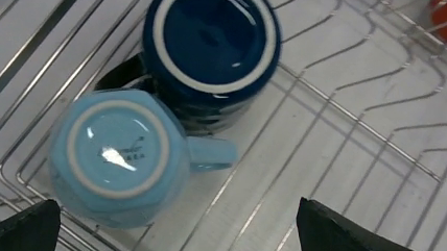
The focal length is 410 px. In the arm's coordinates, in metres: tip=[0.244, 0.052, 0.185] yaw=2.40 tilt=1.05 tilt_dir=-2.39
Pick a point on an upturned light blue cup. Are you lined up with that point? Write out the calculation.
Upturned light blue cup: at (118, 156)
Spot straight below the gripper: (154, 240)
Gap right in the picture ~ -0.022 m
Gap up in the picture ~ 0.036 m
Picture right, in the arm's axes = (cos(yaw), sin(yaw)) = (cos(2.40), sin(2.40)) = (-0.737, 0.675)
Picture up, in the arm's axes = (-sin(yaw), cos(yaw)) = (-0.675, -0.737)
Move = gap right * picture right + gap up * picture up = -0.022 * (-0.737, 0.675) + 0.036 * (-0.675, -0.737) = (-0.008, -0.041) m
Target = tip + move = (0.244, 0.052) + (-0.008, -0.041) = (0.236, 0.011) m
Length of the move = sqrt((-0.008)**2 + (-0.041)**2) = 0.042 m
Lined up (within 0.02 m)? 0.042 >= 0.02, so no
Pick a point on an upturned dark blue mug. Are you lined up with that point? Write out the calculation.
Upturned dark blue mug: at (211, 37)
Spot straight below the gripper: (154, 240)
Gap right in the picture ~ 0.025 m
Gap up in the picture ~ 0.113 m
Picture right, in the arm's axes = (cos(yaw), sin(yaw)) = (cos(2.40), sin(2.40)) = (-0.737, 0.675)
Picture up, in the arm's axes = (-sin(yaw), cos(yaw)) = (-0.675, -0.737)
Move = gap right * picture right + gap up * picture up = 0.025 * (-0.737, 0.675) + 0.113 * (-0.675, -0.737) = (-0.095, -0.066) m
Target = tip + move = (0.244, 0.052) + (-0.095, -0.066) = (0.149, -0.014) m
Length of the move = sqrt((-0.095)**2 + (-0.066)**2) = 0.116 m
Lined up (within 0.02 m)? 0.116 >= 0.02, so no
